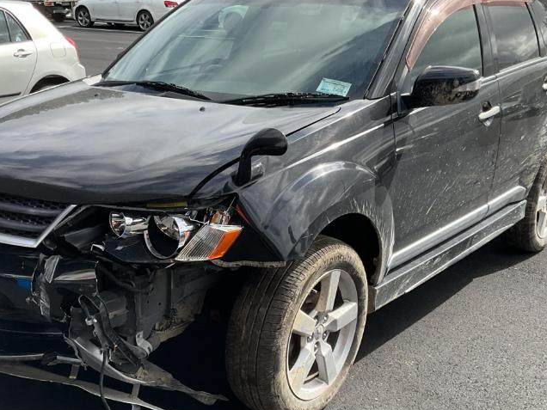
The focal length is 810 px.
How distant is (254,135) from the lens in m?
3.16

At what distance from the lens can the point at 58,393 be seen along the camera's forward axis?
371 cm

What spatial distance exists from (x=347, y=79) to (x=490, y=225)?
1.54m

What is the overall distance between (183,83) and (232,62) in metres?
0.28

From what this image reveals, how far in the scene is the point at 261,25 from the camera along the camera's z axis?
4323 mm

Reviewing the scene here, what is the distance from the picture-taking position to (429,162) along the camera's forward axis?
13.4 ft

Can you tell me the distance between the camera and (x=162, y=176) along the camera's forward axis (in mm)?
2992

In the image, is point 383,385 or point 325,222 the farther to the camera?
point 383,385

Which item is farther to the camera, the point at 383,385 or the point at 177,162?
the point at 383,385

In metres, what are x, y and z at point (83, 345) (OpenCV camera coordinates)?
(-0.69, 0.51, 2.88)

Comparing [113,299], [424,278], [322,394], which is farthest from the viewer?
[424,278]

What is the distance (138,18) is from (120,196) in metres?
25.4

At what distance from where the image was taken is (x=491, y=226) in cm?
488

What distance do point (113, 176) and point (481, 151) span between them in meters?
2.35

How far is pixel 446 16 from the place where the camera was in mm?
4383

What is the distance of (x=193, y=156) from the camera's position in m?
3.11

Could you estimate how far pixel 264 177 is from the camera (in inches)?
122

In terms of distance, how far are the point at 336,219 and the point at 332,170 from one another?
25cm

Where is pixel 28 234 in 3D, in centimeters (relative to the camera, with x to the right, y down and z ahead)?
(-93, 11, 301)

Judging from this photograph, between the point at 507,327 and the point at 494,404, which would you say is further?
the point at 507,327

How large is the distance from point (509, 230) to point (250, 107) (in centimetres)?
264

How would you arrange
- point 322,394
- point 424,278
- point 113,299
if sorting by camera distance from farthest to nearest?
point 424,278 > point 322,394 > point 113,299

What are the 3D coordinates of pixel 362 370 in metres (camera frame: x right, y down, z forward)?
(0.44, 0.82, 4.05)
